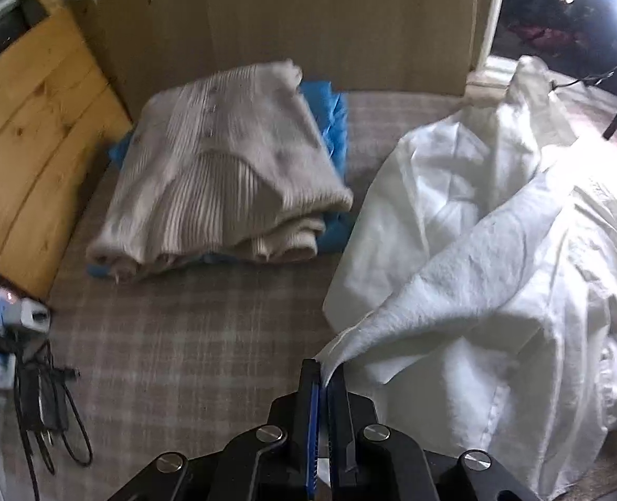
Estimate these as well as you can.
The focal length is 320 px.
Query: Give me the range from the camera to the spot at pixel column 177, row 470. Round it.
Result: 6cm
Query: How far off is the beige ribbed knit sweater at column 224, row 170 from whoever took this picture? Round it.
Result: 28cm
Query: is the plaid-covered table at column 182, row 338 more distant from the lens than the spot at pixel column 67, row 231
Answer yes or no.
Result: no
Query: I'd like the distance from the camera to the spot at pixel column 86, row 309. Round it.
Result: 29cm
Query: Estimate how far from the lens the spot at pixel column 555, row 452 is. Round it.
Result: 16cm
